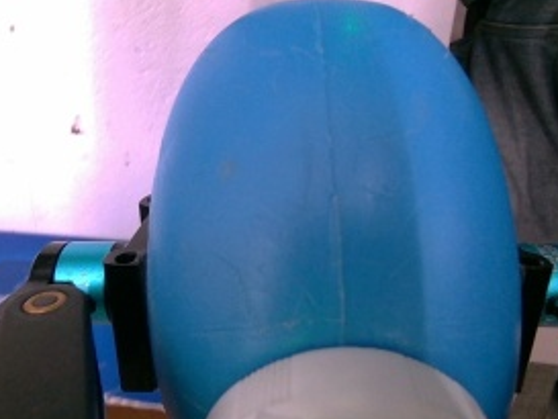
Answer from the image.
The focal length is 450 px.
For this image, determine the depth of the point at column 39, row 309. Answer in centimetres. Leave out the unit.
7.3
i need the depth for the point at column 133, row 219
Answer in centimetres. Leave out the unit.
33.5
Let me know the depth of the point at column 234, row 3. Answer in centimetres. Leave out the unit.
28.5
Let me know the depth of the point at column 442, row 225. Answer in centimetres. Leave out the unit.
6.9
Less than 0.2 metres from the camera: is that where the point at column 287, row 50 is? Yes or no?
Yes
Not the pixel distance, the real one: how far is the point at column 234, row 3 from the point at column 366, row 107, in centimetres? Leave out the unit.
24.7
